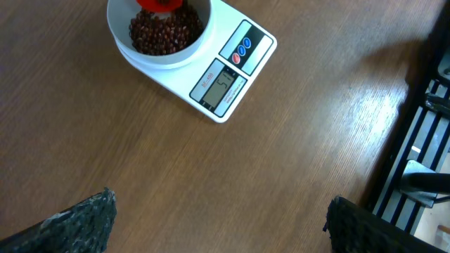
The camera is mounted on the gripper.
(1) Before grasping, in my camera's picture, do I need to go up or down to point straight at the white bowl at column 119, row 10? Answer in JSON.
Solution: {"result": "up"}
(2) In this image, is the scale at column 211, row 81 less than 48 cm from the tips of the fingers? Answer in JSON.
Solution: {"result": true}
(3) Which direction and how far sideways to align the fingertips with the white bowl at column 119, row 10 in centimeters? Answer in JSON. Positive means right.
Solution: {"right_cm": -13.0}
